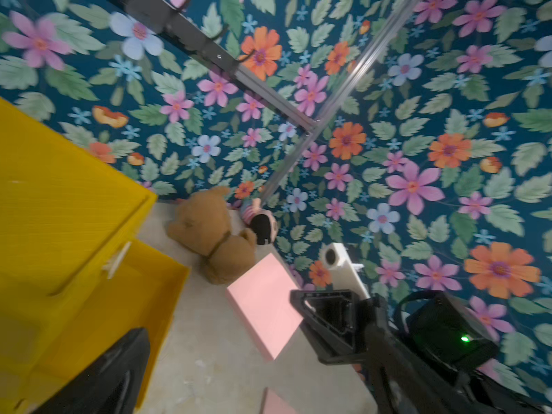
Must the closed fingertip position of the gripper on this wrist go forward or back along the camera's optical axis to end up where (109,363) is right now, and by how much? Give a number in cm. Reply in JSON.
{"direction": "back", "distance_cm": 2.6}

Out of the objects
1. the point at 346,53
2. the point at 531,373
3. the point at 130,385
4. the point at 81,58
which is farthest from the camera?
the point at 346,53

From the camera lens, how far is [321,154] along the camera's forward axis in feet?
2.856

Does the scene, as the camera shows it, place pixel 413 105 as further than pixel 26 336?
Yes

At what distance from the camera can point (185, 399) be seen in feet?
1.189

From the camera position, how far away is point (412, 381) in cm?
7.2

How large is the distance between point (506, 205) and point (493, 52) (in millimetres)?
358

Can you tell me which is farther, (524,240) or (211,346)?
(524,240)

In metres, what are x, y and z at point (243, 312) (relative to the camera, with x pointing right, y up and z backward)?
(-0.033, -0.096, -0.221)

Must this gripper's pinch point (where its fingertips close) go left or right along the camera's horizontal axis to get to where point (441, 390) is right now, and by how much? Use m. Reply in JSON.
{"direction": "right", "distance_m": 0.050}

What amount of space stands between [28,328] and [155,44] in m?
0.471

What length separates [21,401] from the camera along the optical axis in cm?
20.7

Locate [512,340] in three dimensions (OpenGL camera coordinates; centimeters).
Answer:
(55.3, -29.5, -58.1)

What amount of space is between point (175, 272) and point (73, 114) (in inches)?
14.04

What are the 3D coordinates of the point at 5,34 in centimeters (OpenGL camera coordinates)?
(-39.8, 23.9, -31.3)

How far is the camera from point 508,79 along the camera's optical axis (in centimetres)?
60.1

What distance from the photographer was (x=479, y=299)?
61.5 cm

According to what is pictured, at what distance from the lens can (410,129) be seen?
2.339 ft

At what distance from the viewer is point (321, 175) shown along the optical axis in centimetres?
86.7

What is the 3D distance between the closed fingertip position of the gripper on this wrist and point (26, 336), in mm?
185

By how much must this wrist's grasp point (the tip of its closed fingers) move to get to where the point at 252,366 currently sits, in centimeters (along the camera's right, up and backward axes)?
(-4.6, -26.7, -39.0)

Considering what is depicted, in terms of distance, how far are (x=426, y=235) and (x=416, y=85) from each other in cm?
41.0

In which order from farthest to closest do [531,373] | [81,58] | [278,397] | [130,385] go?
[531,373] → [278,397] → [81,58] → [130,385]

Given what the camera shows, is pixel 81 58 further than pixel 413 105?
No

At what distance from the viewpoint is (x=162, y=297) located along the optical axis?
0.360 meters

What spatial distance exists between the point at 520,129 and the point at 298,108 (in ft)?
1.803

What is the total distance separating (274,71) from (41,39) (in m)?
0.467
